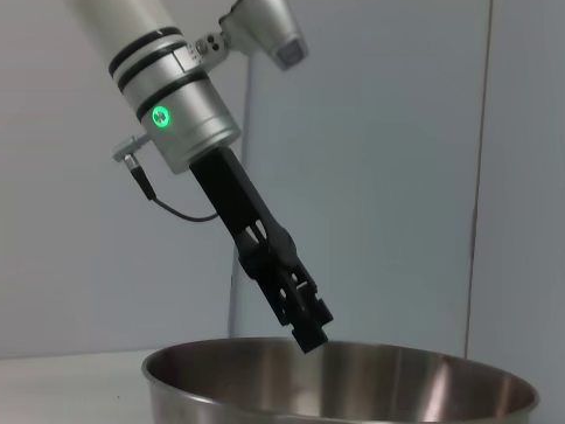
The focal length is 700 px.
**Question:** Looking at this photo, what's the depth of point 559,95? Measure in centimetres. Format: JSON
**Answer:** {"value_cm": 65.3}

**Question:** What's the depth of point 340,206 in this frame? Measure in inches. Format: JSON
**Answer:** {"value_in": 34.3}

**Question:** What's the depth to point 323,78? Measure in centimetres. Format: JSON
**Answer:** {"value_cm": 89.5}

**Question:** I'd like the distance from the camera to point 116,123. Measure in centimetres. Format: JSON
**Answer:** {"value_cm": 88.7}

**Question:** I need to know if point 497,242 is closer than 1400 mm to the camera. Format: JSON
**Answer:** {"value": true}

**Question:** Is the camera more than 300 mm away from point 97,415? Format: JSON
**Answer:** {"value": true}

